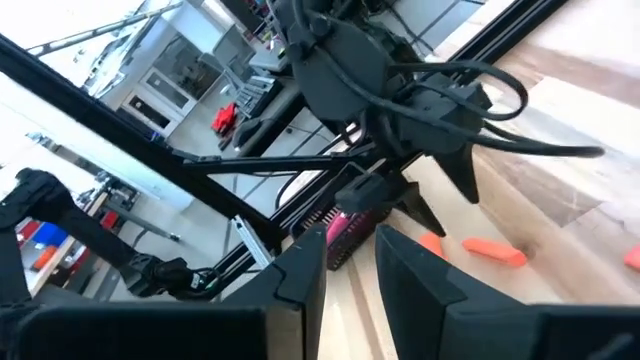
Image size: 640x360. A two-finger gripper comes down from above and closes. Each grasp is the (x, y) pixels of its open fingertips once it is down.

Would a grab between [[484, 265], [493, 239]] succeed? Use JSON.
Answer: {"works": true}

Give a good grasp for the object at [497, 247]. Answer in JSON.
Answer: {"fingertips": [[486, 269], [501, 238]]}

